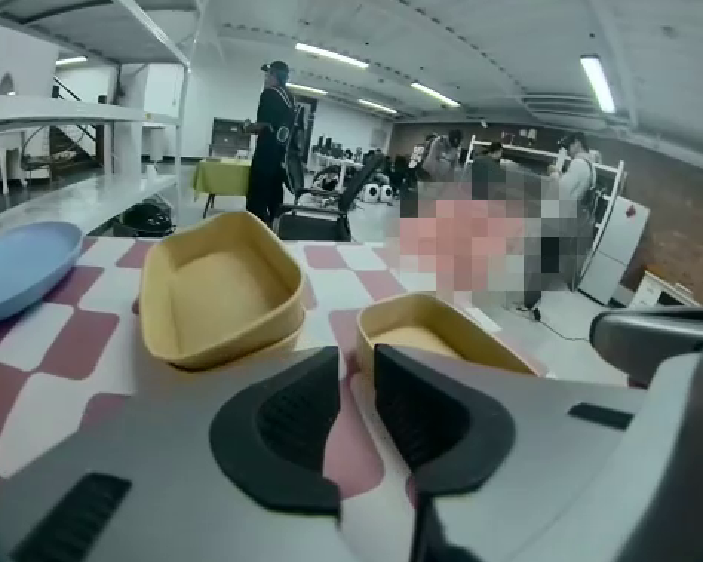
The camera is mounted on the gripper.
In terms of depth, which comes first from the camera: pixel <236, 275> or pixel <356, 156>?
pixel <236, 275>
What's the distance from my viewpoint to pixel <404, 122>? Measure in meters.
~4.79 metres
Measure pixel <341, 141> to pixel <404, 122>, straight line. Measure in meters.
~1.81 metres
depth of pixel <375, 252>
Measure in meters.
~0.43 metres
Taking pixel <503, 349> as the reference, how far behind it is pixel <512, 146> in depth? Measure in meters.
~2.92 metres
